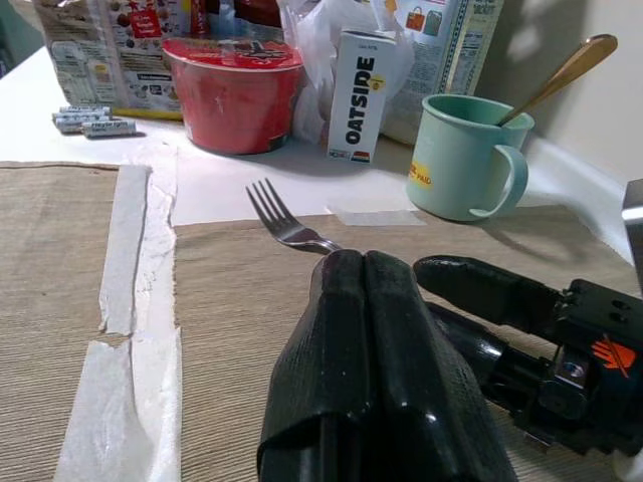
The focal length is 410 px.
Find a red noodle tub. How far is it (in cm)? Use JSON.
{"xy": [237, 85], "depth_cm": 35.2}
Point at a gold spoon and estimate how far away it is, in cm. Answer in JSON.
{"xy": [597, 47], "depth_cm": 20.5}
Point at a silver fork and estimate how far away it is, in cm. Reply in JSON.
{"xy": [286, 230], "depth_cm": 30.2}
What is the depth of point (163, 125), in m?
0.434
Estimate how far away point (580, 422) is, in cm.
14.5
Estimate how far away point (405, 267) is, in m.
0.092
